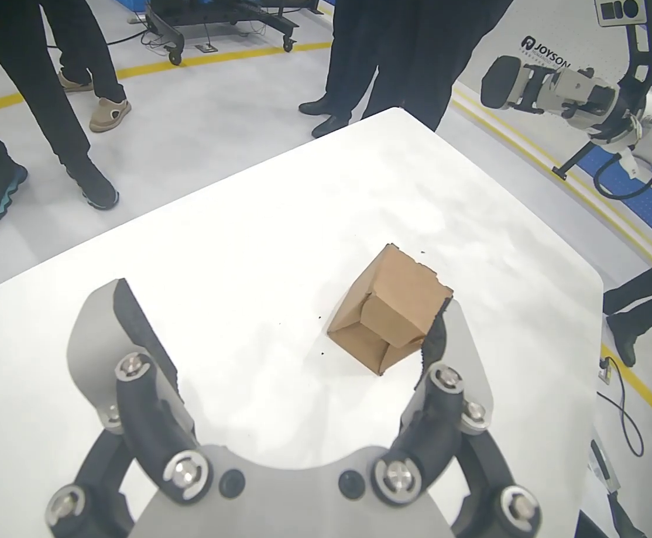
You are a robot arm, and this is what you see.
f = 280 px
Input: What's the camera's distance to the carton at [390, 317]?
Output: 0.240 meters
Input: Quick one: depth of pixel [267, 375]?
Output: 0.252 meters
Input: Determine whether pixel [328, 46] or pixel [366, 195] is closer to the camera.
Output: pixel [366, 195]
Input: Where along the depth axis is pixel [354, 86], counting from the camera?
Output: 1.482 meters
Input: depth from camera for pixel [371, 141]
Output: 0.559 meters
